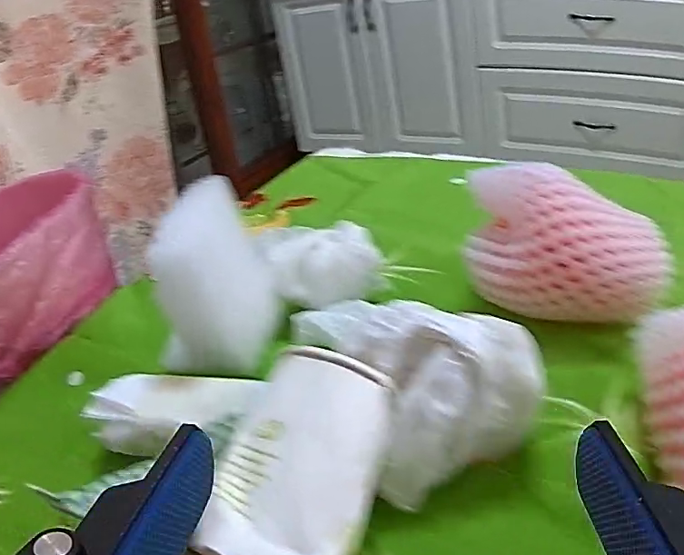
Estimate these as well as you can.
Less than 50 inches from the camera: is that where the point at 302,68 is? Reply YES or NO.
NO

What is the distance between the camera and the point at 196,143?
Estimated at 82.5 inches.

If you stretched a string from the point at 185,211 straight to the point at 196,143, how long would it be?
Roughly 77.5 inches in a straight line.

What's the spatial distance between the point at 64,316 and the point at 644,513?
The distance is about 14.7 inches.

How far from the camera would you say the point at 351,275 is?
Somewhere near 11.8 inches.

